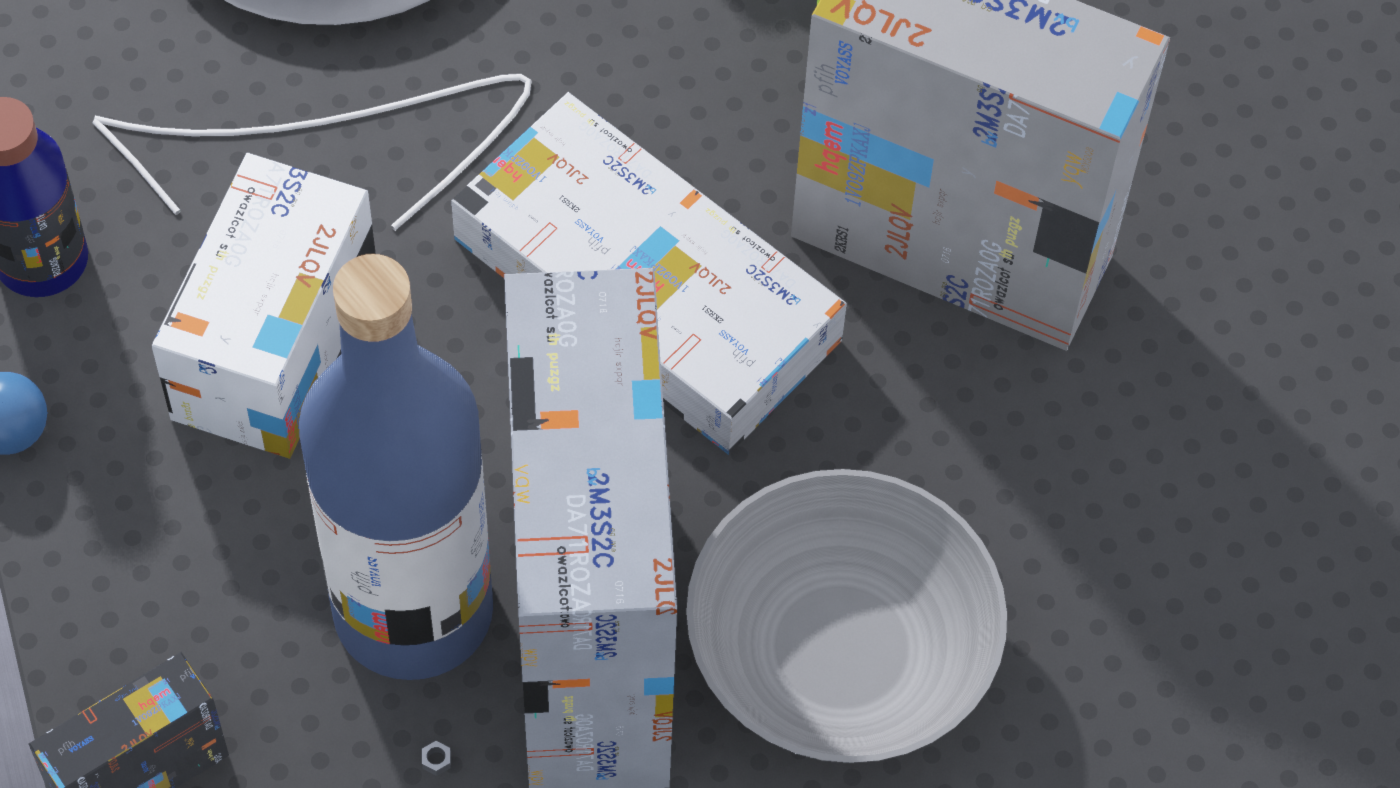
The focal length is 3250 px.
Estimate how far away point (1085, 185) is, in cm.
148.4
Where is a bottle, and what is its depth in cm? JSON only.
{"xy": [396, 485], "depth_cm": 135.2}
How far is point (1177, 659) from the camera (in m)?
1.536
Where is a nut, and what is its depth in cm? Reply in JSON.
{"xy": [434, 749], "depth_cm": 150.1}
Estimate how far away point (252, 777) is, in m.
1.497
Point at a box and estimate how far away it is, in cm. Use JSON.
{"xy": [261, 304], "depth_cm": 152.8}
